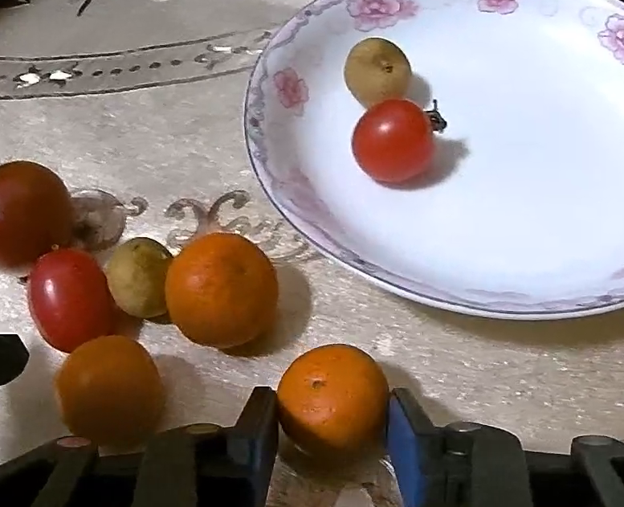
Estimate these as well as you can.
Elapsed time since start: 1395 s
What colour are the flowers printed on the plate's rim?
The flowers on the rim are pink.
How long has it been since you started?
1395 seconds
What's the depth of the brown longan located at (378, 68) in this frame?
21.5cm
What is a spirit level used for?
A spirit level is used to check whether a surface is perfectly horizontal or vertical.
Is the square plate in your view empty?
The plate is round rather than square, and it isn't empty, as it holds two small round items.
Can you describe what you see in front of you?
I see a white plate with a floral rim holding a red tomato and a small brownish round fruit. Several orange and red fruits and another small brownish one lie on a patterned, light-coloured surface beside it. My dark gripper jaws are at the bottom, on either side of an orange fruit.
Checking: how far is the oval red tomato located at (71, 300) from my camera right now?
17.8cm
